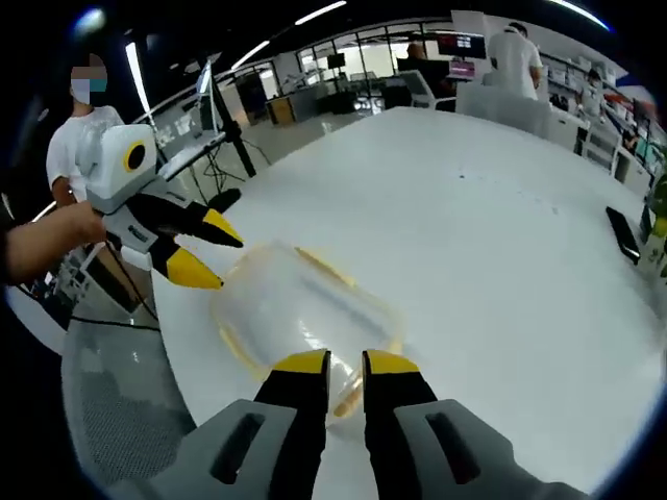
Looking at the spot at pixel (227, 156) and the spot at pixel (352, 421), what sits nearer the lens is the spot at pixel (352, 421).
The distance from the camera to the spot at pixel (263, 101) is 4.40 metres.
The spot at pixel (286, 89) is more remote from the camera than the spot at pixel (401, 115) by 3.27 metres.
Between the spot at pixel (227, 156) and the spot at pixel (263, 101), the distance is 2.41 metres.
